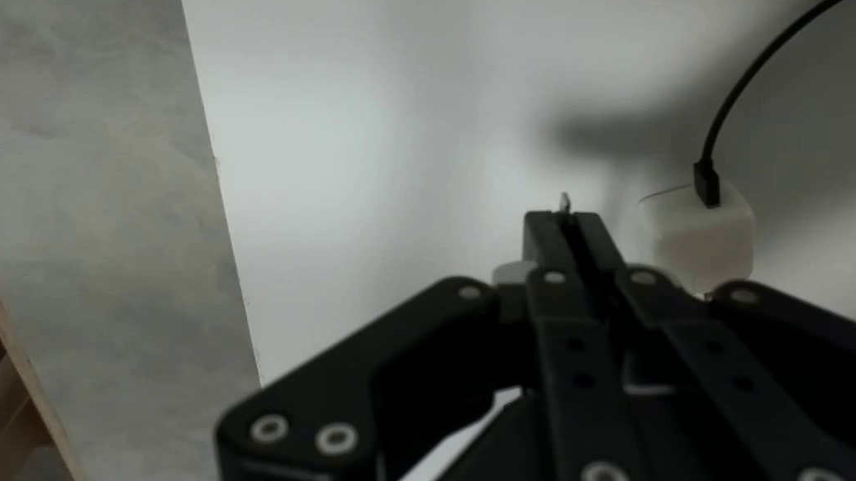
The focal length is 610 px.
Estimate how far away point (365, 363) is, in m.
0.099
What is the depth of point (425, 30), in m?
0.219
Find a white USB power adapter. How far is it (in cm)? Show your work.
Pixel: (696, 238)
Opposite edges: (640, 247), (753, 231)
Span in pixels = √((753 − 640)² + (247 − 231)²) = 114 px
Physical span ≈ 4.8 cm
Distance from the camera = focal length × physical span ÷ span in pixels = 610 × 4.8 ÷ 114 = 25.7 cm
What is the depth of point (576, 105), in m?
0.242
